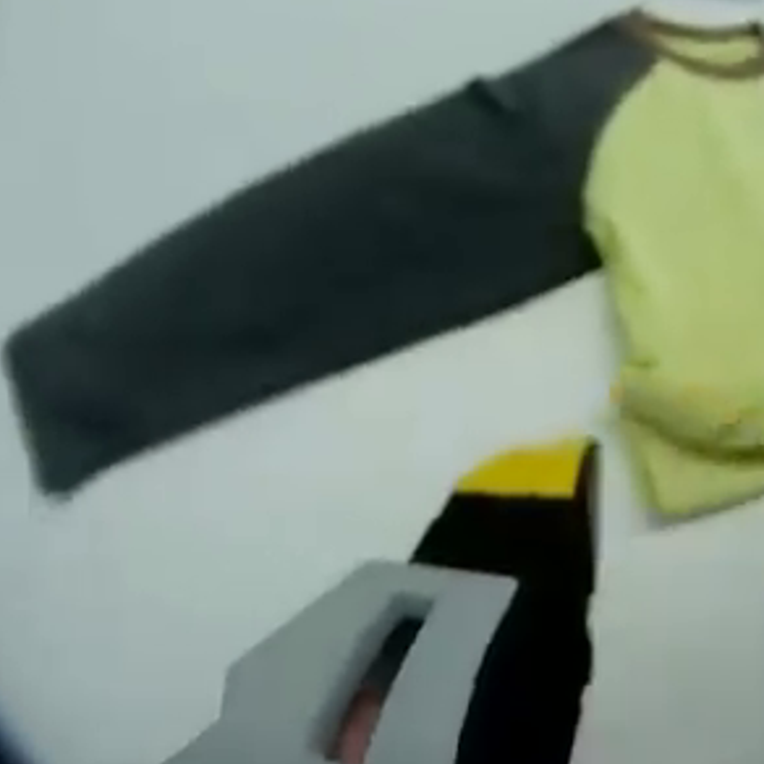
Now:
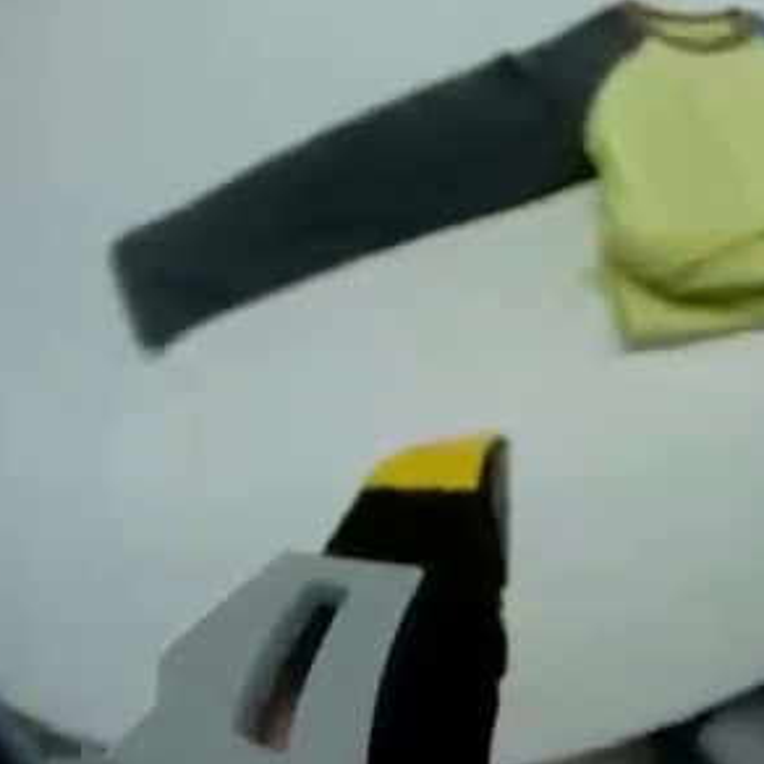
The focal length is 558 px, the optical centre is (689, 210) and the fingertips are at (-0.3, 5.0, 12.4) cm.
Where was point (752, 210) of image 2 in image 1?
out of view
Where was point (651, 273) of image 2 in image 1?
[684, 433]
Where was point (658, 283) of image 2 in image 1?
[693, 443]
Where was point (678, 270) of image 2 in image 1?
[720, 430]
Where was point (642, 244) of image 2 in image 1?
[671, 396]
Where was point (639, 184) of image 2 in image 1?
[657, 281]
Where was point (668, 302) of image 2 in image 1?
[703, 459]
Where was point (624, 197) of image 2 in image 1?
[638, 301]
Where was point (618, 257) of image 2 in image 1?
[641, 412]
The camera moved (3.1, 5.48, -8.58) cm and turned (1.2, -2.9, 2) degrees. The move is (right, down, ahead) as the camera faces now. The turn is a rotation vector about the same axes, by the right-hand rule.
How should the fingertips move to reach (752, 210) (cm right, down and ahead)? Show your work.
In image 1: out of view, so can't triangulate
Depth ~ 33.1 cm
Right of the camera = (x - centre x) * depth / focal length = (752 - 689) * 33.1 / 558 = 3.7 cm
Down from the camera = (y - centre y) * depth / focal length = (210 - 210) * 33.1 / 558 = 0.0 cm
Offset = (right, down, depth) - fingertips = (3.7, 0.0, 33.1) - (-0.3, 5.0, 12.4) = (4.0, -5.0, 20.7) cm
Between the fingers? no
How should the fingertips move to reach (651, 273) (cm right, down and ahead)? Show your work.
In image 1: (684, 433)
Lens distortion: small
Without the rotation = (684, 433) rotated by (-1.2, 2.9, -2) degrees = (720, 446)
Disparity in y = 446 - 273 = 173 px
Pixels from centre = 446 - 210 = 236 px
Depth = (focal length * move down - pixels from centre * move ahead) / disparity = (558 * 5.48 - 236 * (-8.58)) / 173 = (3057.84 - (-2024.88)) / 173 = 5082.72 / 173 = 29.4 cm
Right of the camera = (x - centre x) * depth / focal length = (651 - 689) * 29.4 / 558 = -2.0 cm
Down from the camera = (y - centre y) * depth / focal length = (273 - 210) * 29.4 / 558 = 3.3 cm
Offset = (right, down, depth) - fingertips = (-2.0, 3.3, 29.4) - (-0.3, 5.0, 12.4) = (-1.7, -1.7, 17.0) cm
Between the fingers? no
